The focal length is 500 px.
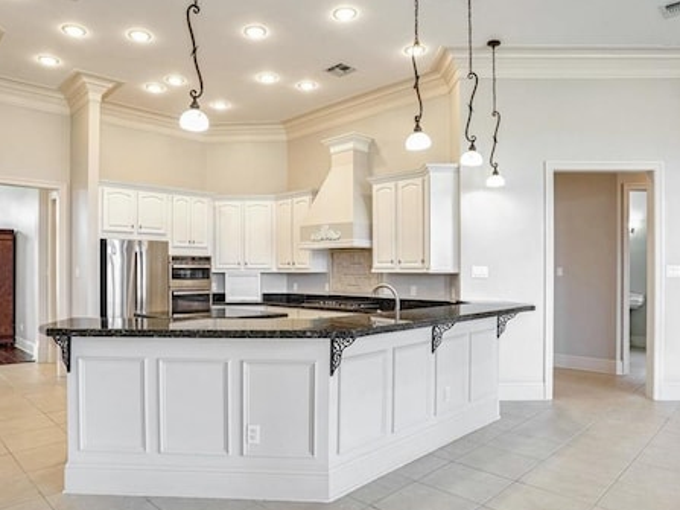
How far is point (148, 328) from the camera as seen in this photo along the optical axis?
2.64 m

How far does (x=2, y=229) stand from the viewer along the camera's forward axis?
823 centimetres

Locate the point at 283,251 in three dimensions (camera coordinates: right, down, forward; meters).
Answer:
(-0.78, -0.04, 6.80)

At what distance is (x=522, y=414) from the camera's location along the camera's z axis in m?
4.49

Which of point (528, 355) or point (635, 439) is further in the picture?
point (528, 355)

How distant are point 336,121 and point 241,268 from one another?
237 cm

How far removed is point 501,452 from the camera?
11.6ft

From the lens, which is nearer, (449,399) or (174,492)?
(174,492)

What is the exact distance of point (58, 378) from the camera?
5606 millimetres

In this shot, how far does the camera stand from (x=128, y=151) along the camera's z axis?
6497mm

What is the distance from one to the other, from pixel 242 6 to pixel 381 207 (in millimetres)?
2479

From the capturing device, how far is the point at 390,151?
6135 mm

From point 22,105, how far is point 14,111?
0.37 ft

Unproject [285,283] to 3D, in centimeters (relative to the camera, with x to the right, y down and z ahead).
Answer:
(-80, 42, 717)

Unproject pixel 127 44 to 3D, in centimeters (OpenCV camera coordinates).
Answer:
(-205, -201, 473)

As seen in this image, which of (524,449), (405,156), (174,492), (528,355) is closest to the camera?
(174,492)

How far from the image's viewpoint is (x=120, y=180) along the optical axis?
249 inches

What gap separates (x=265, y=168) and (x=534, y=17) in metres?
4.07

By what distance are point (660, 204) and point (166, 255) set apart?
17.7 ft

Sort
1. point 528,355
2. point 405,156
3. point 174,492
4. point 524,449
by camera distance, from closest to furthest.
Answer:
point 174,492 → point 524,449 → point 528,355 → point 405,156

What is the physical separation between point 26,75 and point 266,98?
2.68 meters

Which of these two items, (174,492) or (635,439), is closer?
(174,492)

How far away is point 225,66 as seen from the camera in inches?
207
